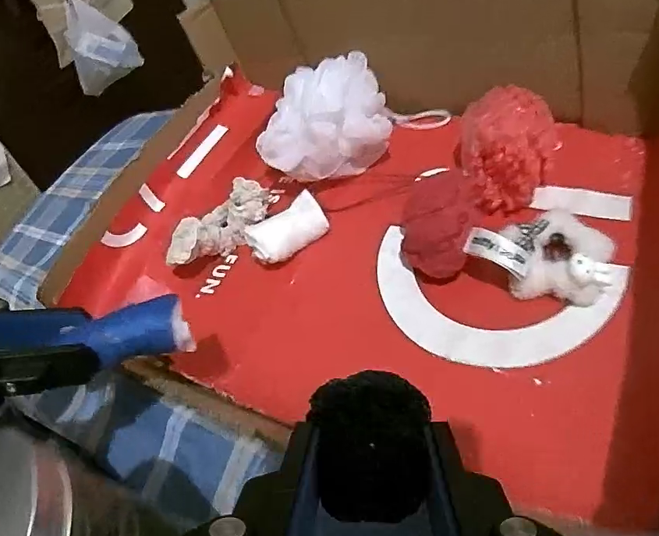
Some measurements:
Question: Say whether the surface at (317, 223) is located less than 20 cm from the camera that shot this. Return a boolean.
Answer: false

Question: Say whether the surface at (154, 148) is located less than 20 cm from the camera that shot this. Return a boolean.
Answer: false

Question: Say whether the surface at (566, 338) is located less than 44 cm from the camera that shot this. Return a boolean.
Answer: true

Question: Say whether the surface at (124, 50) is located less than 70 cm from the camera that shot this. Return a boolean.
Answer: false

Question: Say whether the surface at (636, 296) is located less than 35 cm from the camera that shot this. Return a boolean.
Answer: true

Question: Say whether the surface at (479, 285) is located less than 10 cm from the camera that shot this. Return a boolean.
Answer: false

Question: Would you say the surface at (178, 136) sits under 50 cm away from the camera? Return a boolean.
Answer: true

